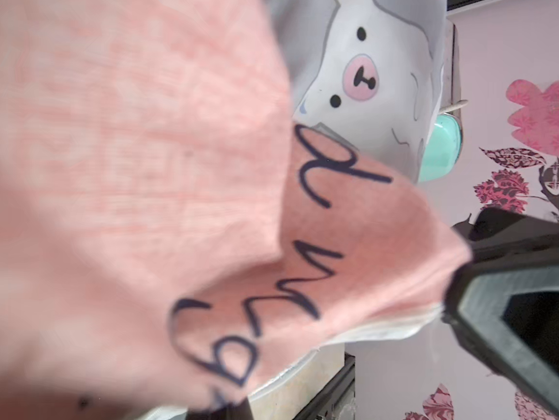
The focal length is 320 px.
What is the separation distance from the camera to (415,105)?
0.692ft

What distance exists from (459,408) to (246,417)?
0.799 metres

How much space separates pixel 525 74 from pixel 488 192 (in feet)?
0.706

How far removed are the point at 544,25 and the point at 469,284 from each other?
822mm

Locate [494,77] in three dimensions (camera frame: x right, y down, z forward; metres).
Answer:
(0.412, -0.244, 0.767)

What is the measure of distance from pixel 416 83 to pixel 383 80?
1.23 inches

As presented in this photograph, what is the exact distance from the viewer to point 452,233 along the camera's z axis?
121 millimetres

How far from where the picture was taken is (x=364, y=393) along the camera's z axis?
2.579 feet

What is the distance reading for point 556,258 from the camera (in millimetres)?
130

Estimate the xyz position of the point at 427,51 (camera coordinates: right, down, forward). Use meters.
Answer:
(0.081, -0.084, 0.214)

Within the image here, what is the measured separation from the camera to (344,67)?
0.554 feet

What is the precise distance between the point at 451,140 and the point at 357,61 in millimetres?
414

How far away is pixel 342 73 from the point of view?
6.63 inches

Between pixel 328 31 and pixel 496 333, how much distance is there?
0.130 m

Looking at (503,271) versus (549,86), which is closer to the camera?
(503,271)

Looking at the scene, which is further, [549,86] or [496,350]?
[549,86]

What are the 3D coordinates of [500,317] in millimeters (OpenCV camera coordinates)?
(71, 34, 124)

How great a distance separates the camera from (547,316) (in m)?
0.149

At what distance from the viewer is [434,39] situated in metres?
0.220

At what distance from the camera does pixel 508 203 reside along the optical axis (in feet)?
2.393
